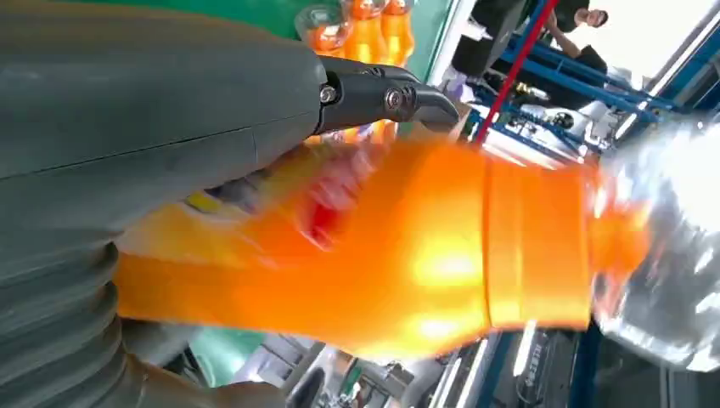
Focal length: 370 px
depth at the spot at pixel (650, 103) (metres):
2.522
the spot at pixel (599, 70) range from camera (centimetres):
248.6
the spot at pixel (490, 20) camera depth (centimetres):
98.3
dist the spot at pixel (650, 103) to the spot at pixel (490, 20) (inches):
89.5
